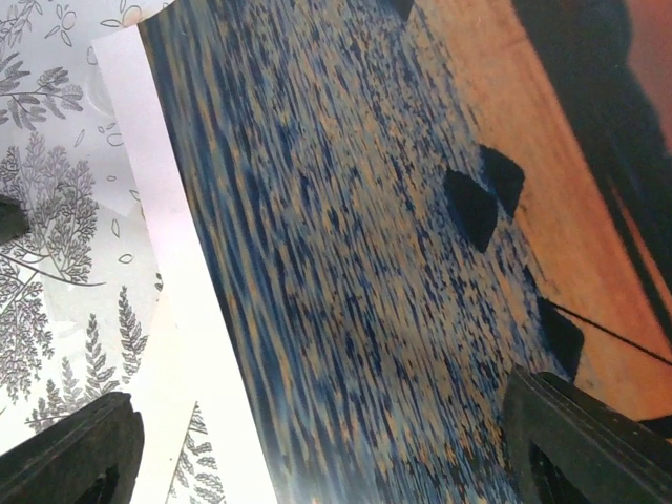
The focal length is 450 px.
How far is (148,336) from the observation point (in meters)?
0.14

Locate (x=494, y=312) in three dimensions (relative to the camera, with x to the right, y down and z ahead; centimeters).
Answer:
(3.5, 1.3, 10.1)

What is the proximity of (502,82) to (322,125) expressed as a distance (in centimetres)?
4.5

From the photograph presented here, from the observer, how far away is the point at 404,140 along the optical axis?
0.366 feet

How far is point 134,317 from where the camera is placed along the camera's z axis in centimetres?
14.7

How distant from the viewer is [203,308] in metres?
0.13

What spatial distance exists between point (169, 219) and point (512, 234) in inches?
3.86

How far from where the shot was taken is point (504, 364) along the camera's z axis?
10.0cm

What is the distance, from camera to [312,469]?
11.4cm

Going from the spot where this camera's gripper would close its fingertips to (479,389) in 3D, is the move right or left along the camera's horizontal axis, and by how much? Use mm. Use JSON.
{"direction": "right", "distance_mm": 34}

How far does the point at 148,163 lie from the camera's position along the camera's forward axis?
14.0cm

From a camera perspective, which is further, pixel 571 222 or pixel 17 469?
pixel 571 222

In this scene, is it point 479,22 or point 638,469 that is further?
point 479,22

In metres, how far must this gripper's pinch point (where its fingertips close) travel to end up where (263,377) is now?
0.03

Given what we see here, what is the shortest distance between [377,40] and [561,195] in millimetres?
59

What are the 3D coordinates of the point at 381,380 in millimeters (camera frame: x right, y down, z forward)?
(11, 31, 110)

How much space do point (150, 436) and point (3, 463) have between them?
8.7 centimetres

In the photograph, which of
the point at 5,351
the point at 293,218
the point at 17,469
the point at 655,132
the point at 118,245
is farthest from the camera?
the point at 5,351

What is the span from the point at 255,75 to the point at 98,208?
0.08 meters

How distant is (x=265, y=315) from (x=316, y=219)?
0.098ft

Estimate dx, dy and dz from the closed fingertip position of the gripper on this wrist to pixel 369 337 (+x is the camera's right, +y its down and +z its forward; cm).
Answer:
(1.1, -1.4, 1.7)

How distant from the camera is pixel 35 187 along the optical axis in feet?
0.57

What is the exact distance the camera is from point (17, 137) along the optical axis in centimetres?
18.1

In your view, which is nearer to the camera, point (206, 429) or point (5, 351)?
point (206, 429)

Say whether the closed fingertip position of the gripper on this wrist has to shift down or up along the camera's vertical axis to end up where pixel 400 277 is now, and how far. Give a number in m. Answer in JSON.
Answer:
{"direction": "up", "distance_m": 0.029}

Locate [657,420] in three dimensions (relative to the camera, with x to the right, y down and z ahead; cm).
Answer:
(6.2, 3.3, 8.9)

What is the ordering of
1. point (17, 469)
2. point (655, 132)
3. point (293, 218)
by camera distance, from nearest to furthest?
point (17, 469), point (655, 132), point (293, 218)
